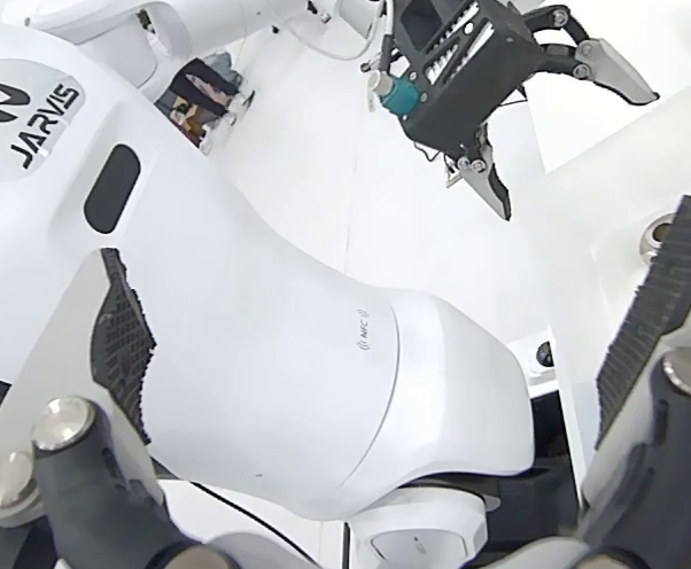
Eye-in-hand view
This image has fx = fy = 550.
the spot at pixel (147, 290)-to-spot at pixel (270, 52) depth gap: 427.9cm
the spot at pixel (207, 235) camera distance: 39.9cm
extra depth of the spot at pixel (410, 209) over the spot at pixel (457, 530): 145.8cm
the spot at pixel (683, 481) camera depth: 6.3cm
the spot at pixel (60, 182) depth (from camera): 31.7cm
